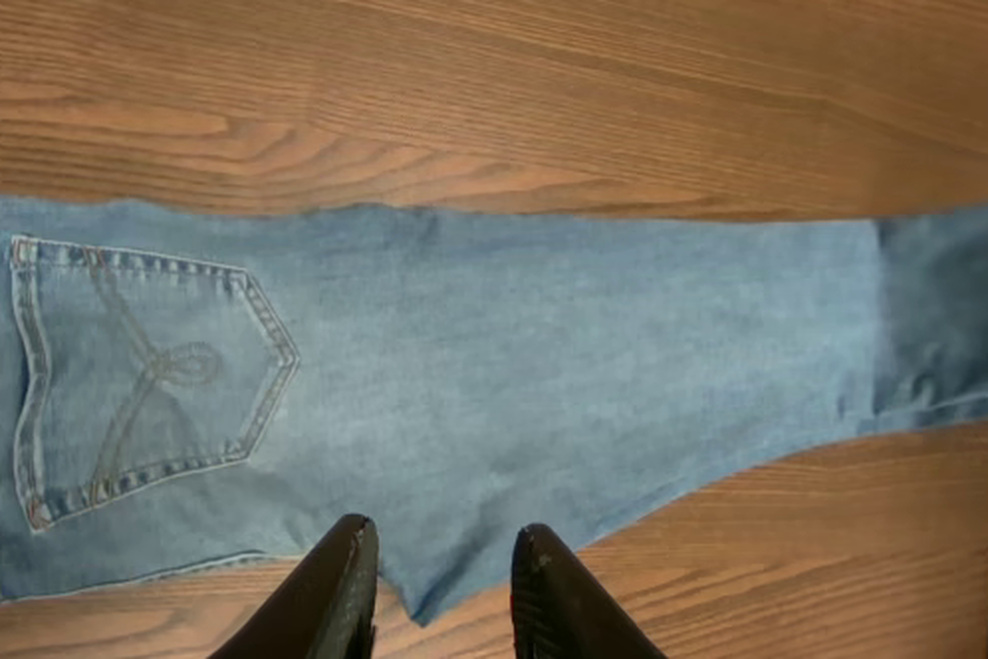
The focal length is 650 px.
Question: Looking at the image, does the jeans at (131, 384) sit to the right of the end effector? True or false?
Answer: False.

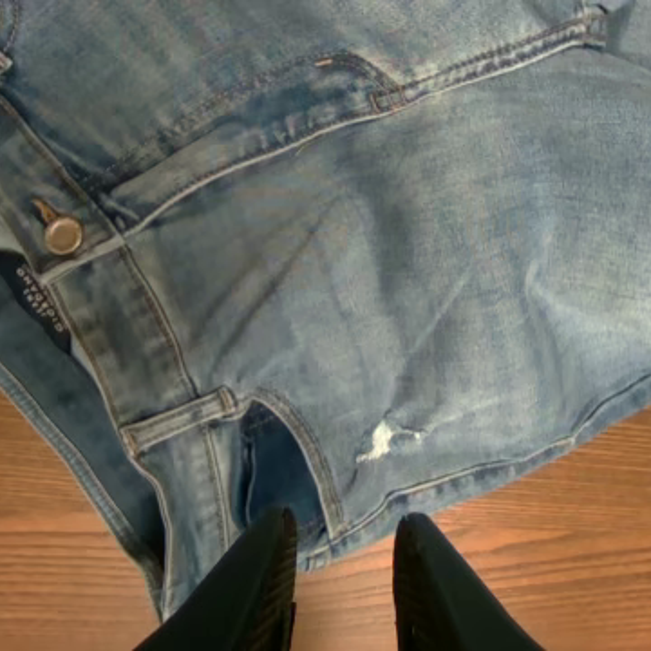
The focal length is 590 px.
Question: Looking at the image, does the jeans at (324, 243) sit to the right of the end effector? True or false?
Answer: False.

